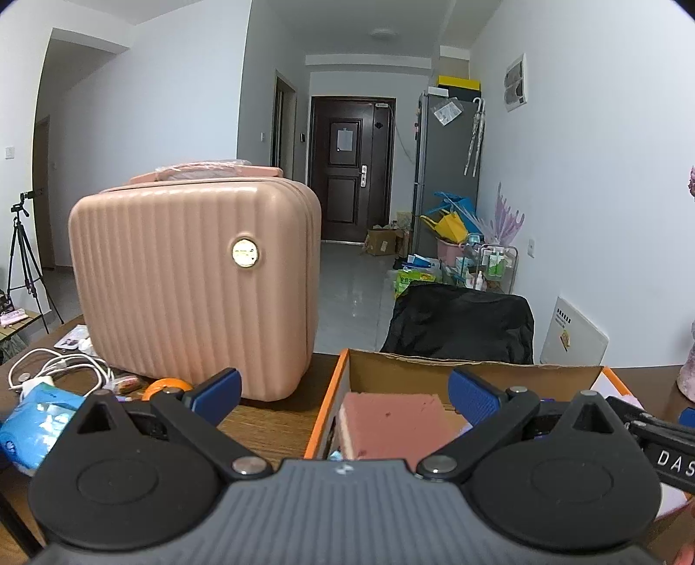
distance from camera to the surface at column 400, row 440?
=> Approximately 17.6 cm
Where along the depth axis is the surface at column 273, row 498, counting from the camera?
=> Approximately 4.9 cm
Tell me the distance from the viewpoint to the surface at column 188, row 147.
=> Approximately 225.2 cm
